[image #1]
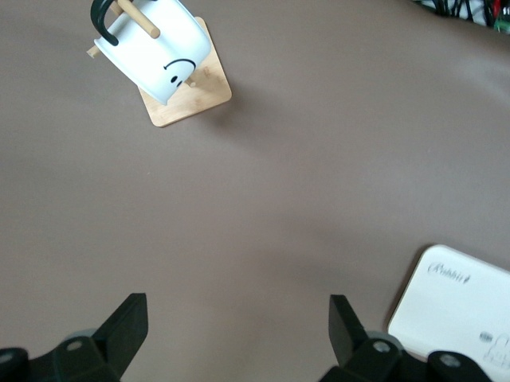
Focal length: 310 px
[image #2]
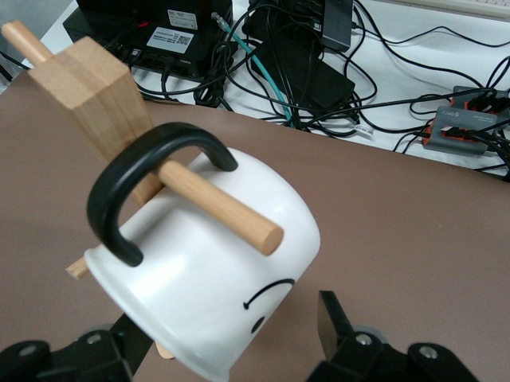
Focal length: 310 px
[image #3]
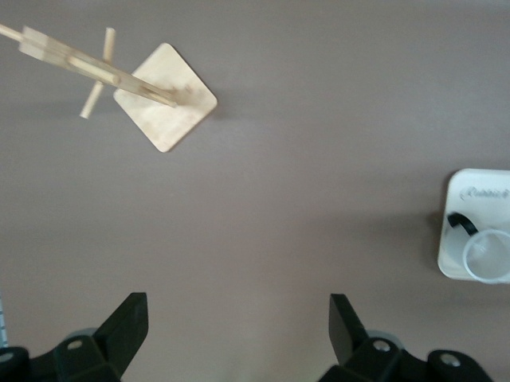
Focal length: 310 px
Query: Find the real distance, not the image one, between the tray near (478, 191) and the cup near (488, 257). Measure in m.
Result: ~0.130 metres
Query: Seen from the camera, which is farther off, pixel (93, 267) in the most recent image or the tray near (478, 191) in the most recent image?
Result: pixel (93, 267) in the most recent image
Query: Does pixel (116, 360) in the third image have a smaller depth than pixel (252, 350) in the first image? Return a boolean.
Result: true
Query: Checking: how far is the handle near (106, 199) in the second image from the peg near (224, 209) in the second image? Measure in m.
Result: ~0.044 metres
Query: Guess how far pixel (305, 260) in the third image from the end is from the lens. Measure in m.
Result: ~0.616 metres
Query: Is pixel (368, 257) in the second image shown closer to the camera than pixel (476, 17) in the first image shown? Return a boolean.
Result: true
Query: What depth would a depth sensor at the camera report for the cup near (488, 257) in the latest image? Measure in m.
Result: ~0.598 metres
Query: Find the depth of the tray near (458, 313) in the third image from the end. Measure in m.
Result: ~0.623 metres
